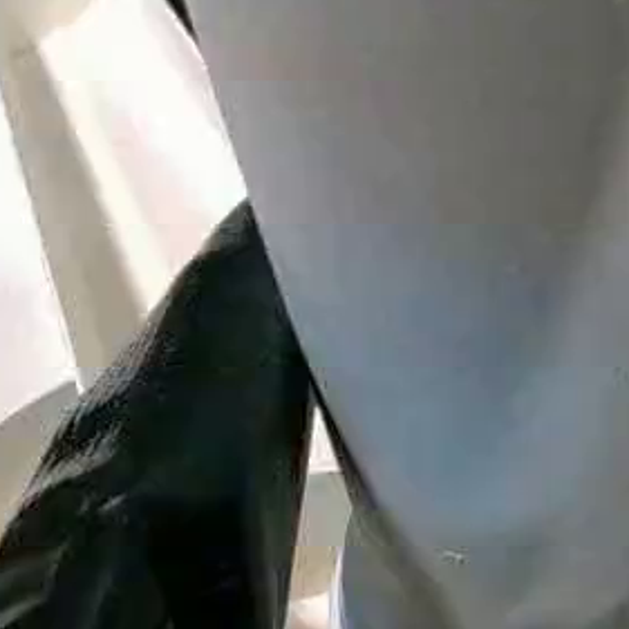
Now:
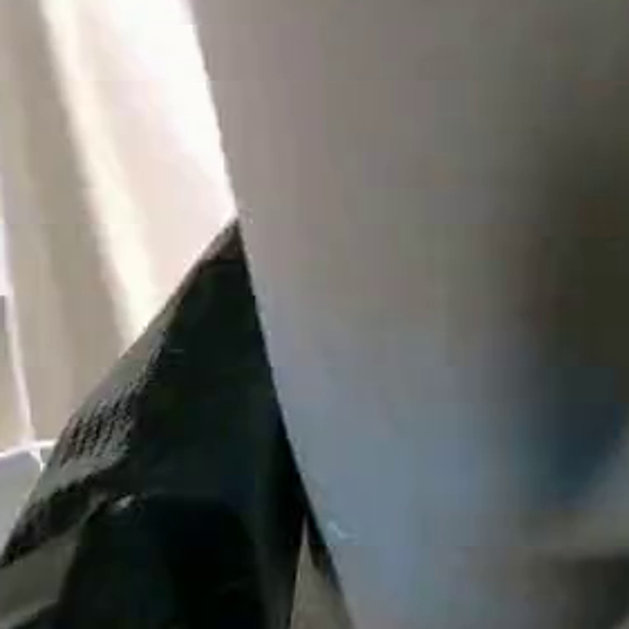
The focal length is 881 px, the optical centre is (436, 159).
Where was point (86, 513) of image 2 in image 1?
on the gripper
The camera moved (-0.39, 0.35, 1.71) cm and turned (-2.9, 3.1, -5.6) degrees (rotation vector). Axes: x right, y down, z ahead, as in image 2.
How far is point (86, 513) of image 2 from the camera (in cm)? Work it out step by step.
Match in image 1: it moves with the camera, so can't triangulate
Estimated depth ≈ 6.3 cm
